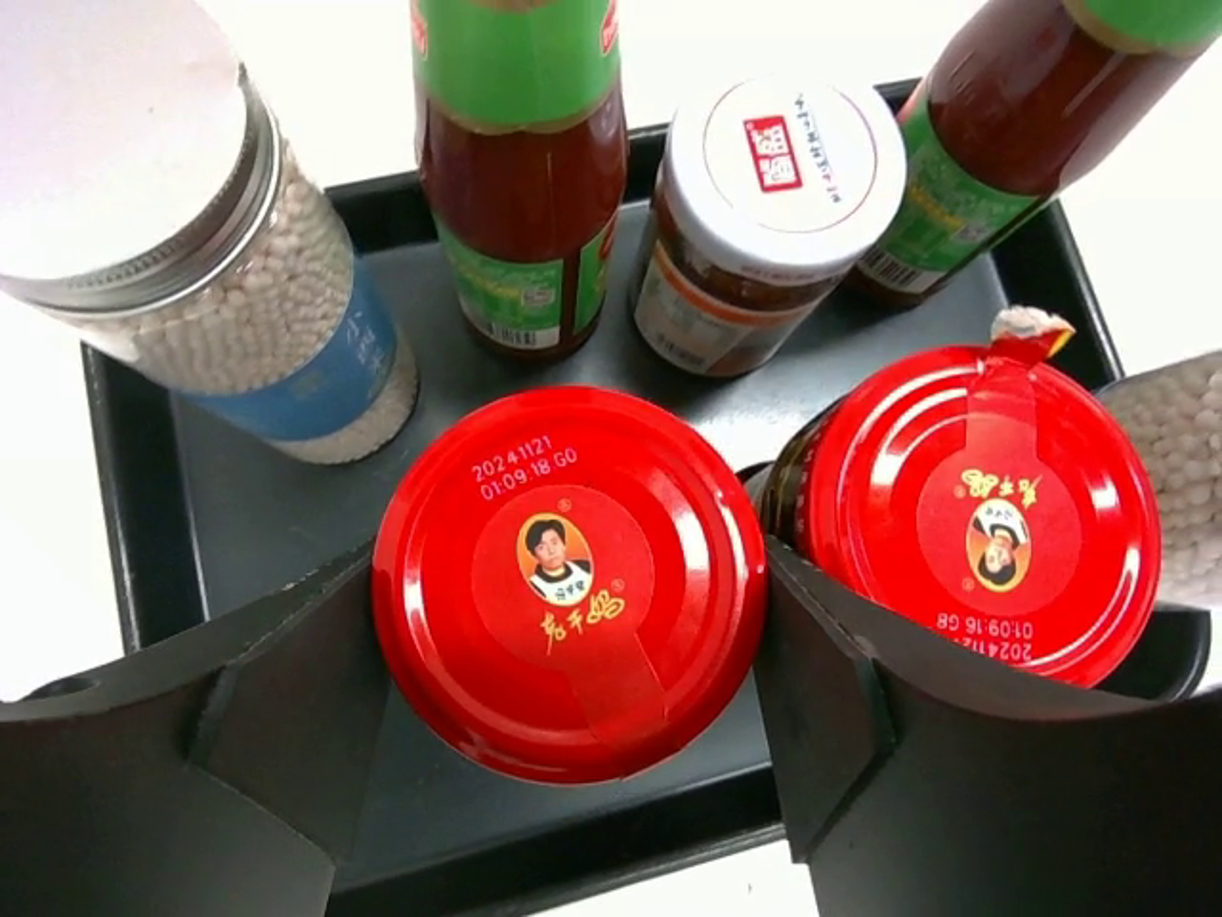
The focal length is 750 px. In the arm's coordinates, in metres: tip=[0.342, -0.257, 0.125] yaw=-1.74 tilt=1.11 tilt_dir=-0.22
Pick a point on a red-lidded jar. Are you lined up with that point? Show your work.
Red-lidded jar: pixel (569, 631)
Spot straight below the gripper: (573, 552)
Error right in the image ≈ -0.002 m
Error up in the image ≈ -0.016 m
Image right, in the arm's axes = (cos(yaw), sin(yaw)) = (cos(-1.74), sin(-1.74)) = (-0.168, -0.986)
Image up, in the arm's axes = (-sin(yaw), cos(yaw)) = (0.986, -0.168)
Move = error right × image right + error up × image up = -0.002 × (-0.168, -0.986) + (-0.016) × (0.986, -0.168) = (-0.015, 0.005) m
Target = tip + move = (0.342, -0.257) + (-0.015, 0.005) = (0.327, -0.252) m
Length of the move = √((-0.015)² + 0.005²) = 0.016 m
Lined up (within 0.02 m)? 0.016 < 0.02, so yes
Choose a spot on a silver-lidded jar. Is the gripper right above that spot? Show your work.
Silver-lidded jar: pixel (191, 249)
Spot straight below the gripper: (573, 552)
Error right in the image ≈ -0.064 m
Error up in the image ≈ 0.044 m
Image right, in the arm's axes = (cos(yaw), sin(yaw)) = (cos(-1.74), sin(-1.74)) = (-0.168, -0.986)
Image up, in the arm's axes = (-sin(yaw), cos(yaw)) = (0.986, -0.168)
Move = error right × image right + error up × image up = -0.064 × (-0.168, -0.986) + 0.044 × (0.986, -0.168) = (0.054, 0.056) m
Target = tip + move = (0.342, -0.257) + (0.054, 0.056) = (0.396, -0.201) m
Length of the move = √(0.054² + 0.056²) = 0.078 m
Lined up (within 0.02 m)? 0.078 ≥ 0.02, so no
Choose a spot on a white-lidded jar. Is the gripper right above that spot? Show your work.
White-lidded jar: pixel (764, 220)
Spot straight below the gripper: (573, 552)
Error right in the image ≈ 0.046 m
Error up in the image ≈ 0.082 m
Image right, in the arm's axes = (cos(yaw), sin(yaw)) = (cos(-1.74), sin(-1.74)) = (-0.168, -0.986)
Image up, in the arm's axes = (-sin(yaw), cos(yaw)) = (0.986, -0.168)
Move = error right × image right + error up × image up = 0.046 × (-0.168, -0.986) + 0.082 × (0.986, -0.168) = (0.073, -0.059) m
Target = tip + move = (0.342, -0.257) + (0.073, -0.059) = (0.415, -0.316) m
Length of the move = √(0.073² + (-0.059)²) = 0.094 m
Lined up (within 0.02 m)? 0.094 ≥ 0.02, so no
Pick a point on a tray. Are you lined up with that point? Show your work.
Tray: pixel (249, 516)
Spot straight below the gripper: (573, 552)
Error right in the image ≈ -0.104 m
Error up in the image ≈ 0.023 m
Image right, in the arm's axes = (cos(yaw), sin(yaw)) = (cos(-1.74), sin(-1.74)) = (-0.168, -0.986)
Image up, in the arm's axes = (-sin(yaw), cos(yaw)) = (0.986, -0.168)
Move = error right × image right + error up × image up = -0.104 × (-0.168, -0.986) + 0.023 × (0.986, -0.168) = (0.040, 0.099) m
Target = tip + move = (0.342, -0.257) + (0.040, 0.099) = (0.382, -0.158) m
Length of the move = √(0.040² + 0.099²) = 0.107 m
Lined up (within 0.02 m)? 0.107 ≥ 0.02, so no
